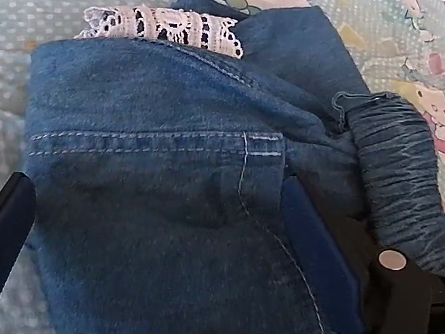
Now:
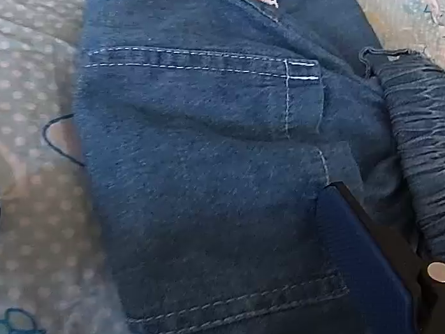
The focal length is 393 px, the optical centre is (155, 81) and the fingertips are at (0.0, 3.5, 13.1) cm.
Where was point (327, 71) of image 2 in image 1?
[292, 141]
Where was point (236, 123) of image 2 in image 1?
[189, 207]
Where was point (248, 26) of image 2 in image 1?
[206, 87]
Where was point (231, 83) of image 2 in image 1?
[183, 164]
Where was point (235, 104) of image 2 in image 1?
[187, 188]
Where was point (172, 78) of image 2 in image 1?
[120, 163]
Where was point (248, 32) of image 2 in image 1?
[206, 93]
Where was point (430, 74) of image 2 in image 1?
[408, 128]
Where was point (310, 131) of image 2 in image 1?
[269, 212]
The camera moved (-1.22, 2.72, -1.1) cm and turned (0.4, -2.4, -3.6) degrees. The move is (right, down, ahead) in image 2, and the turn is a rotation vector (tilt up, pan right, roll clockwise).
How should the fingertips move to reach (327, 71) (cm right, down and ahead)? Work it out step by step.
In image 1: (292, 141)
Lens distortion: significant, but it mostly cancels in the depth
Without the rotation = (292, 141) rotated by (-0.4, 2.4, 3.6) degrees = (307, 154)
Parallax in y = 154 − 71 = 83 px
Pixels from centre = 154 − 81 = 73 px
Depth = (focal length × move down − pixels from centre × move ahead) / parallax = (393 × 2.72 − 73 × (-1.1)) / 83 = (1068.96 − (-80.3)) / 83 = 1149.26 / 83 = 13.8 cm
Right of the camera ≈ 6.5 cm
Down from the camera ≈ -0.4 cm
Offset = (right, down, depth) − fingertips = (6.5, -0.4, 13.8) − (0.0, 3.5, 13.1) = (6.5, -3.9, 0.7) cm
Between the fingers? no
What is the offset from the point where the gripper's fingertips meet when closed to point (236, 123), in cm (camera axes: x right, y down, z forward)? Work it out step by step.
In image 1: (189, 207)
Lens distortion: small
Without the rotation = (189, 207) rotated by (-0.4, 2.4, 3.6) degrees = (198, 213)
Parallax in y = 213 − 123 = 90 px
Pixels from centre = 213 − 81 = 132 px
Depth = (focal length × move down − pixels from centre × move ahead) / parallax = (393 × 2.72 − 132 × (-1.1)) / 90 = (1068.96 − (-145.2)) / 90 = 1214.16 / 90 = 13.5 cm
Right of the camera = (x − centre x) × depth / focal length = (236 − 155) × 13.5 / 393 = 2.8 cm
Down from the camera = (y − centre y) × depth / focal length = (123 − 81) × 13.5 / 393 = 1.4 cm
Offset = (right, down, depth) − fingertips = (2.8, 1.4, 13.5) − (0.0, 3.5, 13.1) = (2.8, -2.1, 0.4) cm
Between the fingers? maybe
